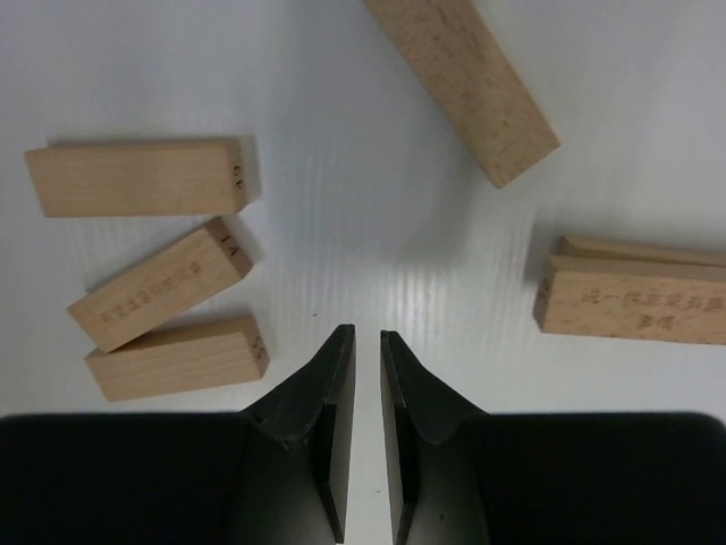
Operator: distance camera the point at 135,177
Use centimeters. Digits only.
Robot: 15.8
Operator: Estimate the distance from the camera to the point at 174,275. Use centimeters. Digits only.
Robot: 17.2
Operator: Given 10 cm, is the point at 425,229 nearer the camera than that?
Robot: no
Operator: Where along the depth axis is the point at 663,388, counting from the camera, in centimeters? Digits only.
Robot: 19.5
